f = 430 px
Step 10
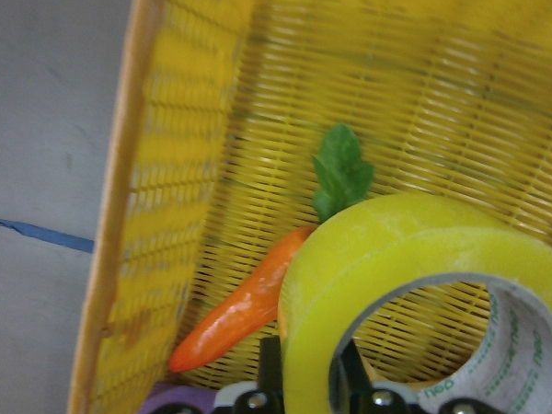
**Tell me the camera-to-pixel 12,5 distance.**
Maybe 27.3 centimetres.

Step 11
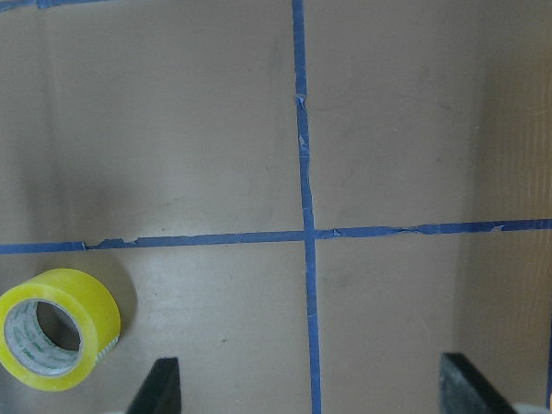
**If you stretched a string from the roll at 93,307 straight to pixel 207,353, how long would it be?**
~12.4 centimetres

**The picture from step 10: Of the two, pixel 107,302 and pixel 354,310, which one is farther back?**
The more distant is pixel 107,302.

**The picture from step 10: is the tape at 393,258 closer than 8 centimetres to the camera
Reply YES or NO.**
NO

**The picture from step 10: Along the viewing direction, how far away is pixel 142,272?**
Estimated at 24.3 centimetres.

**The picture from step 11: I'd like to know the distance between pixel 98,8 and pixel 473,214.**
Estimated: 40.0 centimetres.

